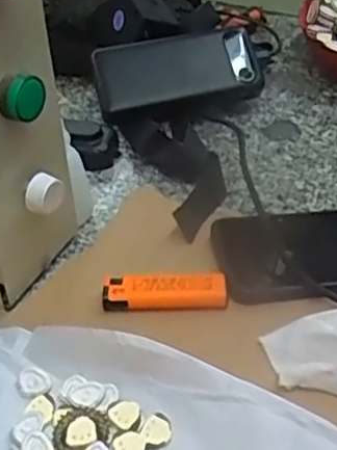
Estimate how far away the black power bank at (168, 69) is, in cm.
62.6
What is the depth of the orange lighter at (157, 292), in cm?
43.4
